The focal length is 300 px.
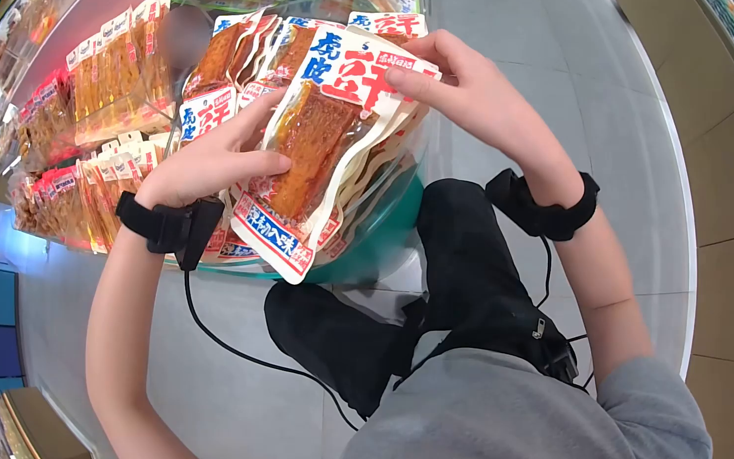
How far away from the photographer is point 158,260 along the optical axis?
208mm

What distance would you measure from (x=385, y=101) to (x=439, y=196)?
40.5cm

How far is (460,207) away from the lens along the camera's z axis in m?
0.53

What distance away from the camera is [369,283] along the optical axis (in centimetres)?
84.2

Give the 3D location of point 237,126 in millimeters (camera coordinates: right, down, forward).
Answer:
(-96, -77, 201)

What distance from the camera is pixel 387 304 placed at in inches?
31.65

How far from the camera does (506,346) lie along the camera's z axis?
35.5 centimetres

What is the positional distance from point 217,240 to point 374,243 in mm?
409

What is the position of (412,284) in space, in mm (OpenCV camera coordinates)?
(123, 150, 815)

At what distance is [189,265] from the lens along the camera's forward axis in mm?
244

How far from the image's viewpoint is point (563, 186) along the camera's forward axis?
0.575ft

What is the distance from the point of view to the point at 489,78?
6.45 inches

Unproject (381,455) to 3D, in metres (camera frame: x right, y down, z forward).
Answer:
(0.010, 0.173, 0.185)

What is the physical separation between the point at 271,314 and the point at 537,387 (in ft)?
1.71

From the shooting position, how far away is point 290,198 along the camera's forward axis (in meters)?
0.22
